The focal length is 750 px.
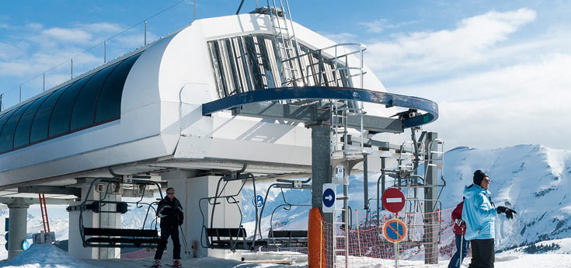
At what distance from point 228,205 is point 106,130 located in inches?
188

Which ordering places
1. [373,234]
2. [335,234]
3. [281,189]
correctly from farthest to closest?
[281,189]
[373,234]
[335,234]

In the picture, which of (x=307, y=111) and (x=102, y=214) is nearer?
(x=307, y=111)

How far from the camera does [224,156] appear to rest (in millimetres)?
18962

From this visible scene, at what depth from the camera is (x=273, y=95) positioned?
51.9 ft

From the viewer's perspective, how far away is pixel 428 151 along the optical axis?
18494 millimetres

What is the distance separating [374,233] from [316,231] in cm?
331

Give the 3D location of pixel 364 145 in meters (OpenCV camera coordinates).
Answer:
(1.90, 0.28, 17.91)

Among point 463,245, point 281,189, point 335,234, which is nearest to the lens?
point 463,245

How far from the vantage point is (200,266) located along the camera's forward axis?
756 inches

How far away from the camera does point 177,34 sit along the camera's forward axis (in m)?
19.1

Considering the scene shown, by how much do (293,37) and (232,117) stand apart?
11.3 feet

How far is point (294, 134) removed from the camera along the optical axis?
20429 millimetres

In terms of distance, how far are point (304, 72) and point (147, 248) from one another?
22.8 ft

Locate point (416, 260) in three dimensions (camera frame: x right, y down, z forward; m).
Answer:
(3.56, 3.46, 20.34)

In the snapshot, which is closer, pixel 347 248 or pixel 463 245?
pixel 463 245

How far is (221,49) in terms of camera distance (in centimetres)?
1983

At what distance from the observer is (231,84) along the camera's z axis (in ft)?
64.4

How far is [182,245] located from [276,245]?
475 cm

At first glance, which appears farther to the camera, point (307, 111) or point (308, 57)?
point (308, 57)

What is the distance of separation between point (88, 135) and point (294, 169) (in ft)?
19.8

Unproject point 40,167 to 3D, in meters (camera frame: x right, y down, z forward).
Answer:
(-8.03, 1.10, 24.92)

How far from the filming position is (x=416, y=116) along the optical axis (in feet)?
63.2
